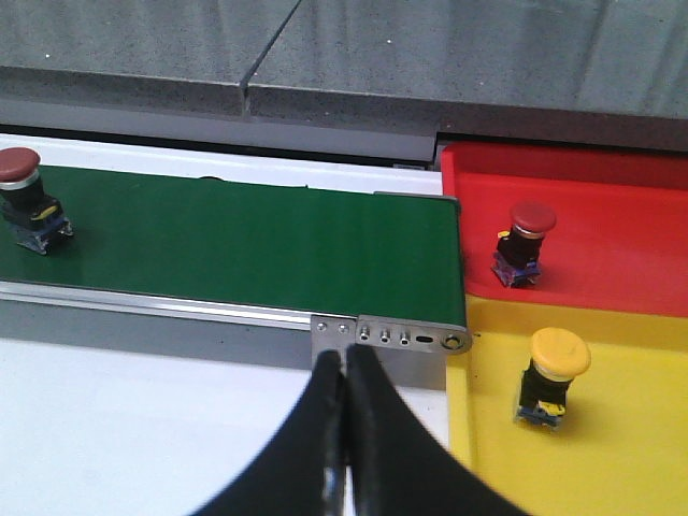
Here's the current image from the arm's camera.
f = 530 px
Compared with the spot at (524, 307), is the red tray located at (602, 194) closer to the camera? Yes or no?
no
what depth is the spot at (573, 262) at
51.4 centimeters
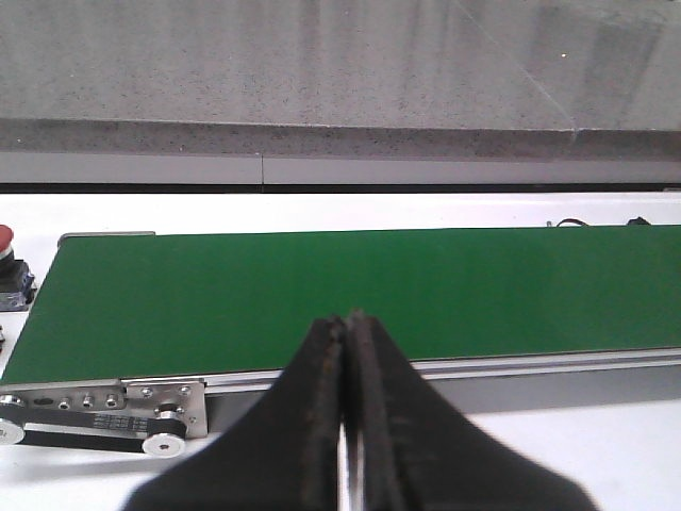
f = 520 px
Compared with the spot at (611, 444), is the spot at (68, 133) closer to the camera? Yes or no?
no
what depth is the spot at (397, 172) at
64.4 centimeters
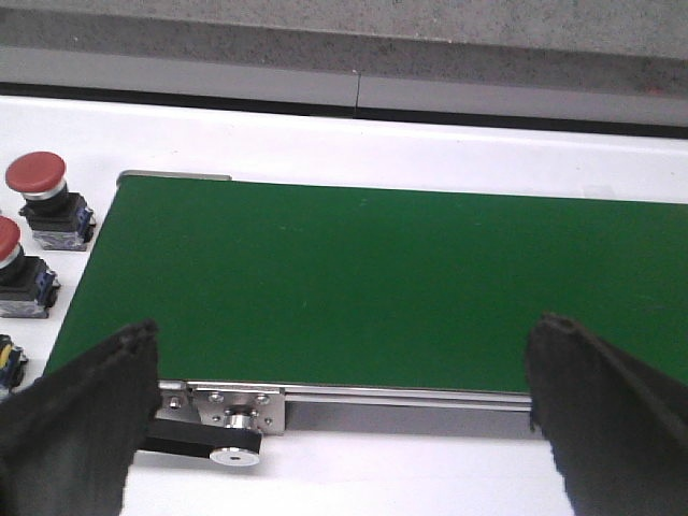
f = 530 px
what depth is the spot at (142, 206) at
35.2 centimeters
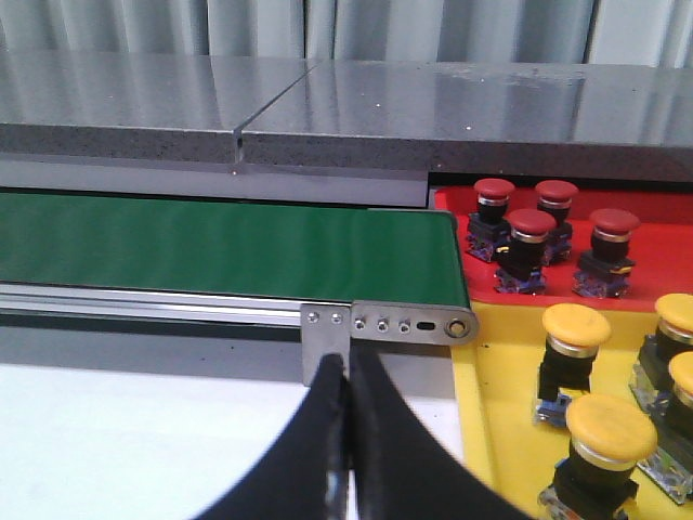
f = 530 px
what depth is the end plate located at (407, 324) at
33.8 centimeters
